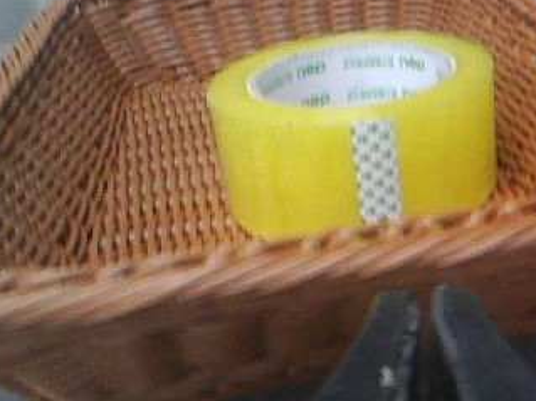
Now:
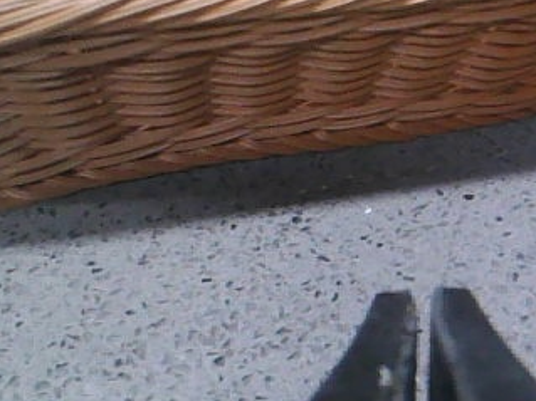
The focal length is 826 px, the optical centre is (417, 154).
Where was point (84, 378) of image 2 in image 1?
out of view
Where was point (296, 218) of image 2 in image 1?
out of view
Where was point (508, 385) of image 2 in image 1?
on the gripper
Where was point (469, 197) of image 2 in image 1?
out of view
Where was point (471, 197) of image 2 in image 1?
out of view
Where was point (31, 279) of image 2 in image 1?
out of view
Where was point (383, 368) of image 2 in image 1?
on the gripper
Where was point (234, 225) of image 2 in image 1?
out of view
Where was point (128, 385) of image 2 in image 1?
out of view
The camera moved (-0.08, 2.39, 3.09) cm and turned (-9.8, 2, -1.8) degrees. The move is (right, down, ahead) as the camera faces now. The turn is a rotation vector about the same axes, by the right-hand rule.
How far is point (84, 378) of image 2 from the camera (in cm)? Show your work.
Same point in image 1: out of view, so can't triangulate
Depth ≈ 17.2 cm
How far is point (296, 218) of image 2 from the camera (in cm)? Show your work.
Same point in image 1: out of view, so can't triangulate
Depth ≈ 21.2 cm
